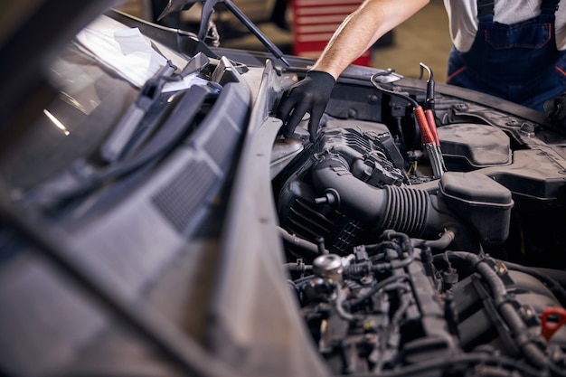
Operator: I need the width of the black air intake hose @ (379, 201).
Robot: Approximately 0.09 m
Operator: The black work glove @ (306, 102) — how wide is it in reality?
Robot: Approximately 0.09 m
Operator: Which has the lower depth value, the black work glove @ (306, 102) or the wiper arm @ (121, 168)?
Robot: The wiper arm
Operator: Please report the distance between the lens and the black air intake hose @ (379, 201).
Robot: Approximately 1.76 m
